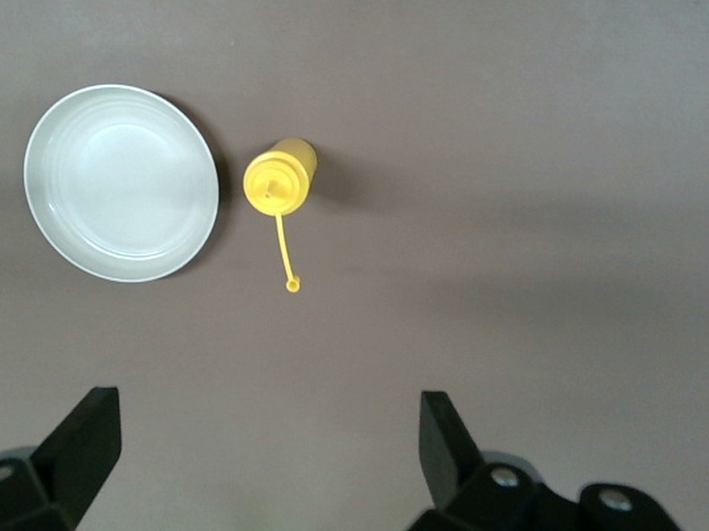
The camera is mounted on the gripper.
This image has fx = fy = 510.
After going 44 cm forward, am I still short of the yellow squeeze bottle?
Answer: no
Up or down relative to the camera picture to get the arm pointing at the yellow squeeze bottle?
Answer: up
